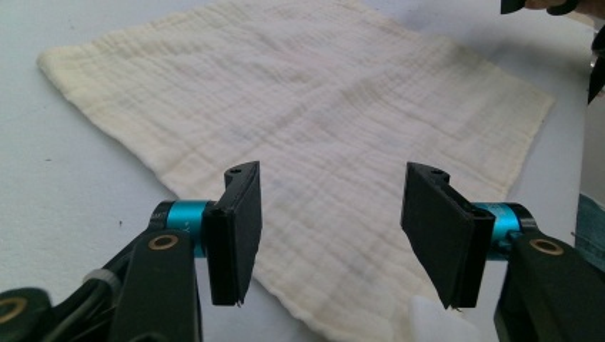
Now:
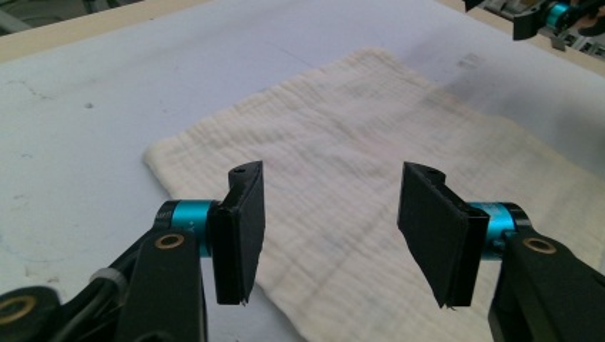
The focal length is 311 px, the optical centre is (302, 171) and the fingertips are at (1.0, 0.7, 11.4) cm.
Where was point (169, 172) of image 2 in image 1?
[64, 75]
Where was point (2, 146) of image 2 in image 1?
out of view
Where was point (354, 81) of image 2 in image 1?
[286, 5]
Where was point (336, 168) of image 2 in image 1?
[254, 74]
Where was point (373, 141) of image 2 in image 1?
[298, 53]
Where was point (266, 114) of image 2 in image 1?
[185, 31]
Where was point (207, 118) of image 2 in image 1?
[117, 31]
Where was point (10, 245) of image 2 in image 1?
out of view
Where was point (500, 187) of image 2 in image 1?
[431, 92]
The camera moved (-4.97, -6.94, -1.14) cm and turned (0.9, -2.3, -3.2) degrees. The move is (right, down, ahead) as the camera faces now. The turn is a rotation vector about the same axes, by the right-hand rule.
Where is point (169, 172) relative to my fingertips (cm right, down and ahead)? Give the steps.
Same point in image 1: (64, 75)
Lens distortion: small
With the camera's turn undone = (64, 75) rotated by (-0.9, 2.3, 3.2) degrees = (90, 71)
Parallax in y = 71 - 172 = -101 px
Pixels from centre = 71 - 171 = -100 px
Depth = (focal length * move down - pixels from centre * move ahead) / parallax = (311 * (-6.94) - (-100) * (-1.14)) / (-101) = (-2158.34 - 114) / (-101) = -2272.34 / (-101) = 22.5 cm
Right of the camera = (x - centre x) * depth / focal length = (169 - 302) * 22.5 / 311 = -9.6 cm
Down from the camera = (y - centre y) * depth / focal length = (172 - 171) * 22.5 / 311 = 0.1 cm
From the fingertips = (right, down, depth) - fingertips = (-9.6, 0.1, 22.5) - (1.0, 0.7, 11.4) = (-10.6, -0.6, 11.1) cm
Would the fingertips close on that exact spot? no
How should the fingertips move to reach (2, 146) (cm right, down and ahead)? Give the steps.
Same point in image 1: out of view, so can't triangulate
Estimated depth: about 21.5 cm
Right of the camera: about -21.0 cm
Down from the camera: about -1.7 cm
From the fingertips = (right, down, depth) - fingertips = (-21.0, -1.7, 21.5) - (1.0, 0.7, 11.4) = (-22.0, -2.4, 10.1) cm
Would the fingertips close on that exact spot? no
